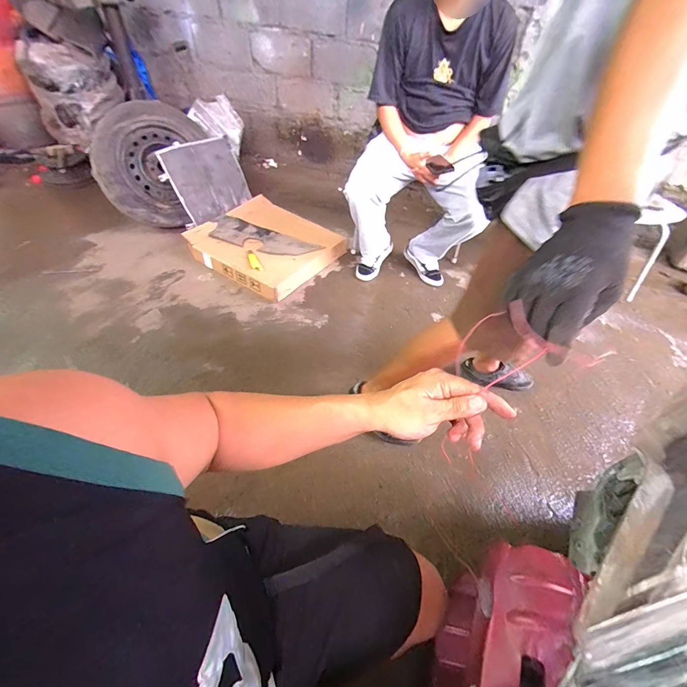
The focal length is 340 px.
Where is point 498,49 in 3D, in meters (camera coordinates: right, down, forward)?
(0.545, -1.033, 1.176)

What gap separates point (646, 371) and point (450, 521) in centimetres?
117.4

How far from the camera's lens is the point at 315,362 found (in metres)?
1.30

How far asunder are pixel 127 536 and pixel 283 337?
1175mm

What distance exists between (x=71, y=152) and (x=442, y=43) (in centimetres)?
208.8

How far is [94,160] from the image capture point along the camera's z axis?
5.103ft

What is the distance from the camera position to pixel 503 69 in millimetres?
1213

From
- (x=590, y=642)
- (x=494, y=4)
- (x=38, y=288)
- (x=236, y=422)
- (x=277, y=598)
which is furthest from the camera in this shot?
(x=38, y=288)

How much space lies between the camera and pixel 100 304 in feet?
4.56

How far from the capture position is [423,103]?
4.242 ft

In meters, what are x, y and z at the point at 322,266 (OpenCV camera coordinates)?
(-0.102, -0.373, 1.634)

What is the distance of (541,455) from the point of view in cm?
106.3

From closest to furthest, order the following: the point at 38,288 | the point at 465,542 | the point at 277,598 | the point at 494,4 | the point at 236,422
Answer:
the point at 236,422, the point at 277,598, the point at 465,542, the point at 494,4, the point at 38,288

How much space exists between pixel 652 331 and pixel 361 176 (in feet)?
5.11

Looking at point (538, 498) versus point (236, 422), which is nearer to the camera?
point (236, 422)

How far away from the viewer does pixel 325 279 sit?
160.6 centimetres

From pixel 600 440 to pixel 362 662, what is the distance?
3.478 feet

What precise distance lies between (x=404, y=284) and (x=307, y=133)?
161.6 centimetres

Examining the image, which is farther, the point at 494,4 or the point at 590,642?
the point at 494,4

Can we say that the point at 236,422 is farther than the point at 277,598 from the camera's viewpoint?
No

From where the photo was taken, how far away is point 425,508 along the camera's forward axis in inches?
37.30

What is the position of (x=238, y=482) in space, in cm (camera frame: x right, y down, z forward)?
(-29.0, 38.2, 92.3)

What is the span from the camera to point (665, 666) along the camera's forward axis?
0.773 ft
